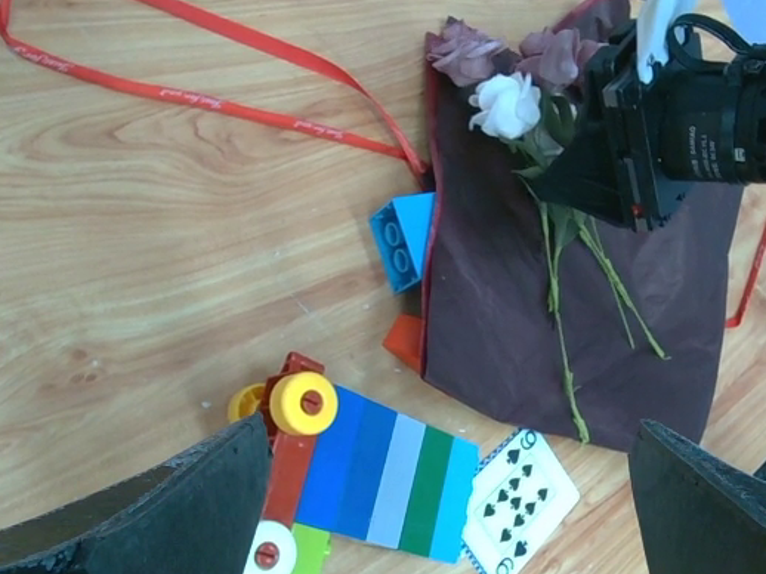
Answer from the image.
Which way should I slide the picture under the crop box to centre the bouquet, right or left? left
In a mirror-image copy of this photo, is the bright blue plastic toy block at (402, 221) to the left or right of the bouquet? right
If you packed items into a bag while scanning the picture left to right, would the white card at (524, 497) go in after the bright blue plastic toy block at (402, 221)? yes
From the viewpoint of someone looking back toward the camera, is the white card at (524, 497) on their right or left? left
